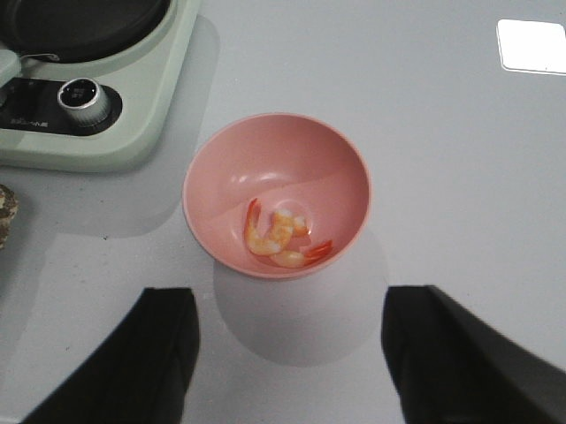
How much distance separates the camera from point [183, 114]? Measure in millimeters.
around 415 mm
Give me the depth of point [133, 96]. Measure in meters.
around 0.349 m
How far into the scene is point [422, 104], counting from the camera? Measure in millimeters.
around 415 mm
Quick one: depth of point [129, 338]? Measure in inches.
around 3.6 in
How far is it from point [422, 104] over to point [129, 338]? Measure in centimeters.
around 38.2 cm
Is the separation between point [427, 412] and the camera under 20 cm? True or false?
true
